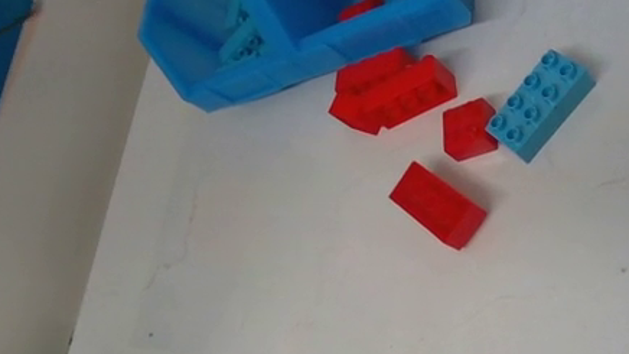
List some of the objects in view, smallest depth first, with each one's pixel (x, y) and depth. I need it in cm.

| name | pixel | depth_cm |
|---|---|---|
| blue toy brick | [557, 85] | 34.4 |
| red toy brick | [449, 216] | 36.5 |
| red toy brick | [466, 136] | 37.7 |
| red toy brick | [416, 90] | 40.3 |
| red toy brick | [359, 77] | 43.7 |
| red toy brick | [346, 107] | 44.0 |
| blue toy brick | [245, 42] | 55.3 |

